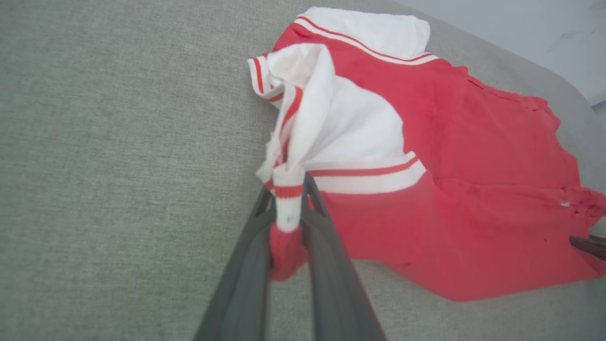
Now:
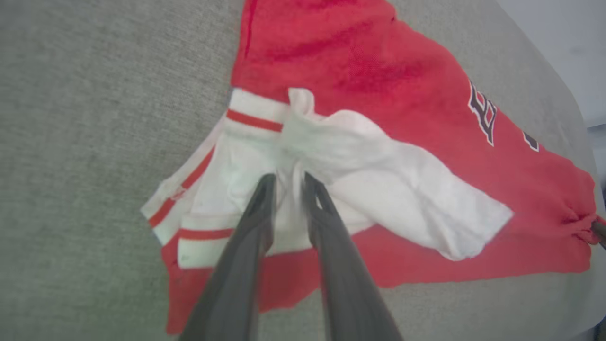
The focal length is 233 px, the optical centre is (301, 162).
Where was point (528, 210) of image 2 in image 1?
[523, 275]
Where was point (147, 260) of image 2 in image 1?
out of view
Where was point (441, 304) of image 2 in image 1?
out of view
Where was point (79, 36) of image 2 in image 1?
[58, 291]
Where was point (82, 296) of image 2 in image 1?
out of view
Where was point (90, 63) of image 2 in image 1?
[70, 311]
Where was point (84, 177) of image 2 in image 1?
out of view
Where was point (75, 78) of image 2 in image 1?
[63, 327]
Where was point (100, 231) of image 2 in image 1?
out of view
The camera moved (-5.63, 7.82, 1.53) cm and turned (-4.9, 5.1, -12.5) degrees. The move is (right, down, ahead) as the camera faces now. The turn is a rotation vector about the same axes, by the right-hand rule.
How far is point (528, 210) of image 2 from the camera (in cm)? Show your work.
Match in image 1: (523, 275)
Lens distortion: too large to triangulate
Depth ≈ 20.9 cm
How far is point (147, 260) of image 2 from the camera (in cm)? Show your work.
Match in image 1: out of view, so can't triangulate
Depth ≈ 9.2 cm
